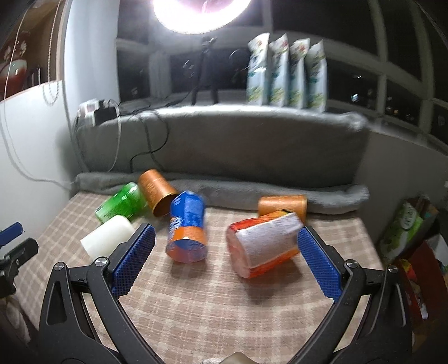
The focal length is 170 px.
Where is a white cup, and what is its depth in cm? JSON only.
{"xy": [107, 237], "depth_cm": 21.8}
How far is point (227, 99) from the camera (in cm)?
102.4
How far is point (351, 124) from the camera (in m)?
0.29
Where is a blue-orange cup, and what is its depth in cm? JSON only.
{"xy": [186, 228], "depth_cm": 24.4}
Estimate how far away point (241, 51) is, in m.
0.85
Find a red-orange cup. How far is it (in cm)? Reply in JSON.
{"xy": [265, 245], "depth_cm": 20.0}
